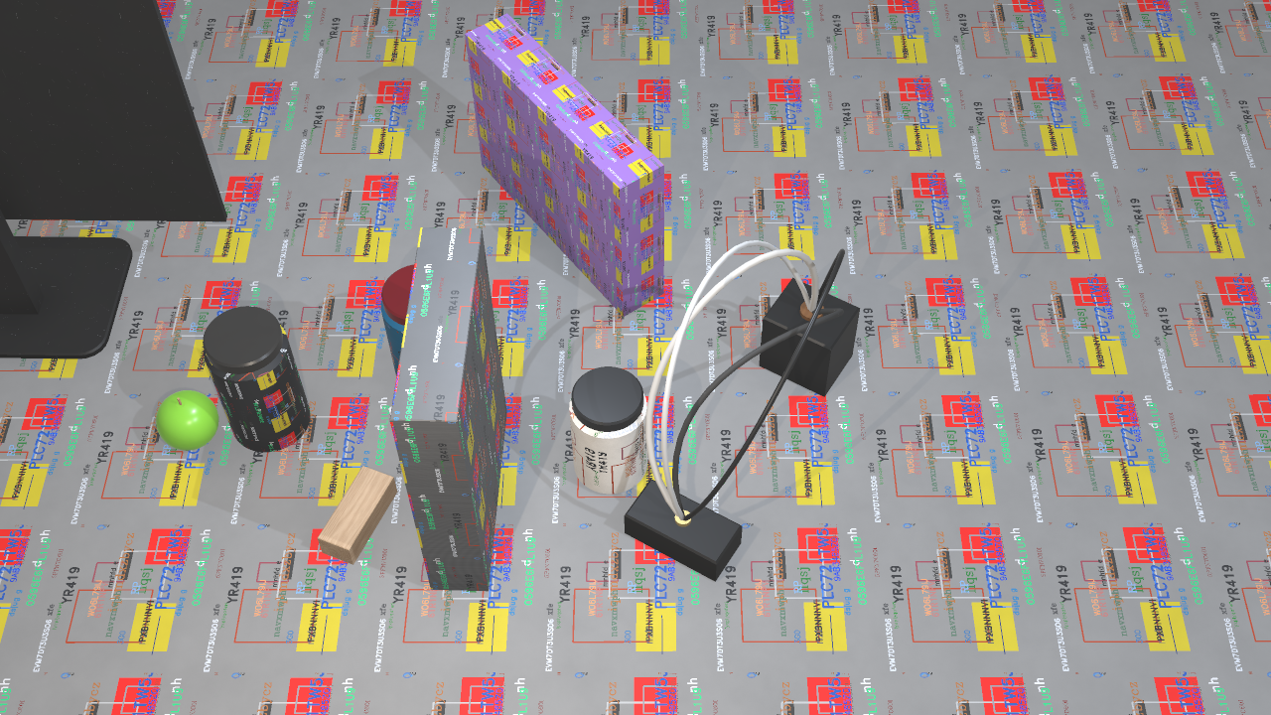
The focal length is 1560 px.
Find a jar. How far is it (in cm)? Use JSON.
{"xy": [609, 430], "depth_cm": 149.6}
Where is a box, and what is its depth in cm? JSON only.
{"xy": [569, 164], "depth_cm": 163.8}
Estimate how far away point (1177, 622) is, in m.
1.50
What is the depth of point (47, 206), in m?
1.62
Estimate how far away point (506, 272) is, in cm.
176.7
